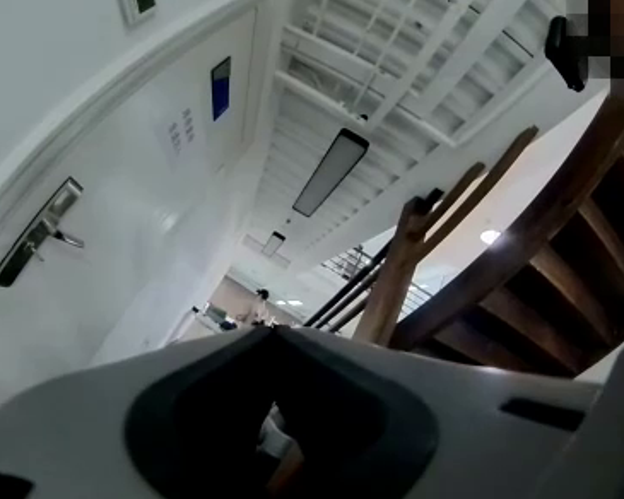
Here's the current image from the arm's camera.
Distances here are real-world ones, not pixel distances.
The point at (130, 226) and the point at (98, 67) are 63 centimetres apart.
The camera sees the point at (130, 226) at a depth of 82 centimetres.
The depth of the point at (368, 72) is 104 centimetres.
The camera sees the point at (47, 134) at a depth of 28 centimetres.
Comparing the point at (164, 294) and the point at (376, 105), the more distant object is the point at (164, 294).
